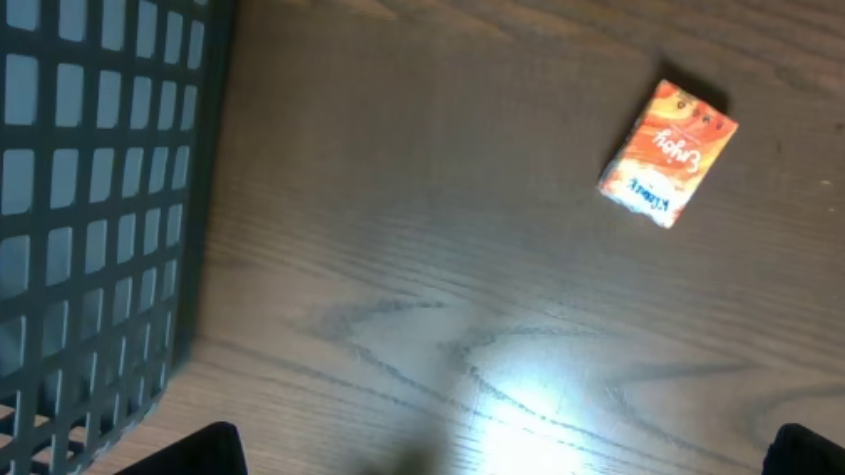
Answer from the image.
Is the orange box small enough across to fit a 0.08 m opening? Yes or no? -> Yes.
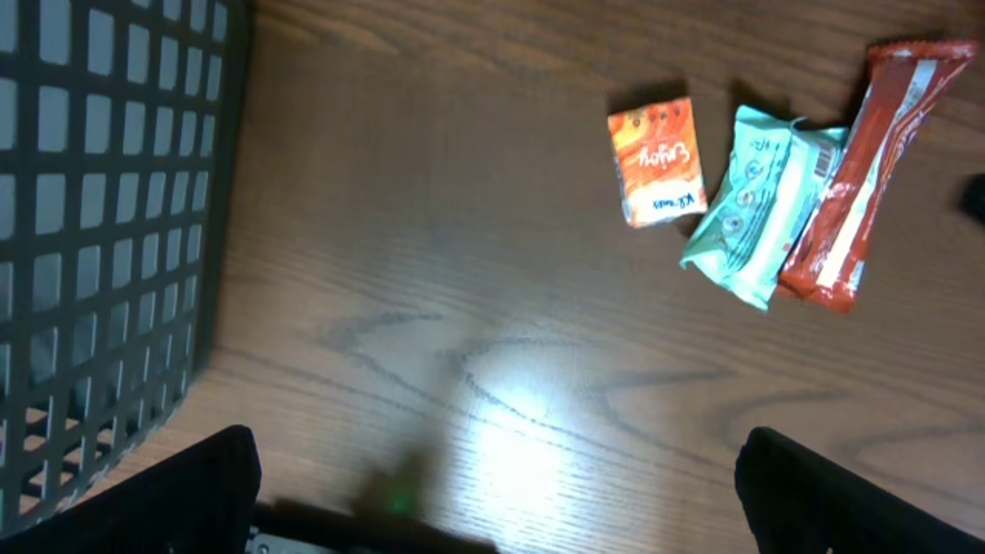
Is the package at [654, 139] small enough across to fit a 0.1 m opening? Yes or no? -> Yes.
